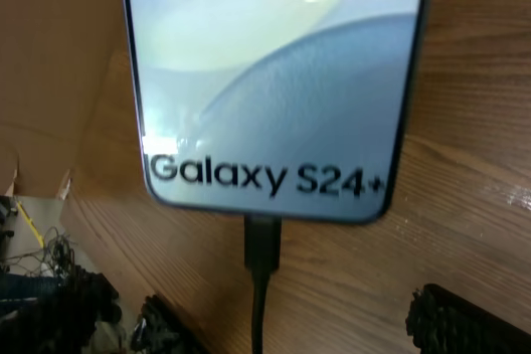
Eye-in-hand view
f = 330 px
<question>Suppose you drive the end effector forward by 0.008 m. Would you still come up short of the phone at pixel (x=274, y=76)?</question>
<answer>yep</answer>
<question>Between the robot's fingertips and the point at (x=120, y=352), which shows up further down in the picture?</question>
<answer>the point at (x=120, y=352)</answer>
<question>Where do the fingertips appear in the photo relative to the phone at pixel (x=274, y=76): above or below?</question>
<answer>below</answer>
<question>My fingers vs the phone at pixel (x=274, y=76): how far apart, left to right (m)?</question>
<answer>0.004 m right</answer>
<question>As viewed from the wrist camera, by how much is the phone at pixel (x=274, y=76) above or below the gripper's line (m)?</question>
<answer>0.060 m up</answer>
